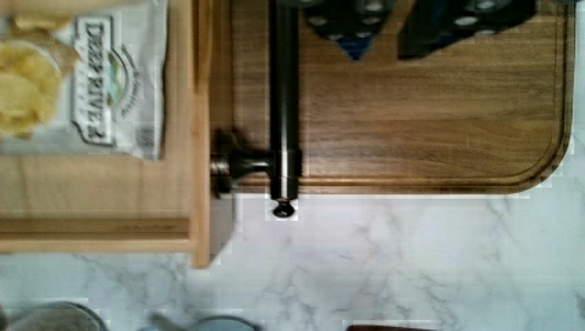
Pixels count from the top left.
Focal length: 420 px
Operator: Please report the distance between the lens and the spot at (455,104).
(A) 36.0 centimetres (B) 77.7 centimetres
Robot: (A)
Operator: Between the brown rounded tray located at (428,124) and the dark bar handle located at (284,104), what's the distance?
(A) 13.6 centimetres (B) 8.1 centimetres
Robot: (A)
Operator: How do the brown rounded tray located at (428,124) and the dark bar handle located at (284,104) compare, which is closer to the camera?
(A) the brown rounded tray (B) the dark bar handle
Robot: (B)
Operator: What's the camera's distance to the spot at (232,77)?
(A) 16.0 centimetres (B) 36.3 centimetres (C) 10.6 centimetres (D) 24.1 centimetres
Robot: (B)
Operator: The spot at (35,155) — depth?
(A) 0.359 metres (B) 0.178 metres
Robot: (A)
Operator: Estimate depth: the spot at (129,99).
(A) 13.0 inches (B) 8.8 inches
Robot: (A)
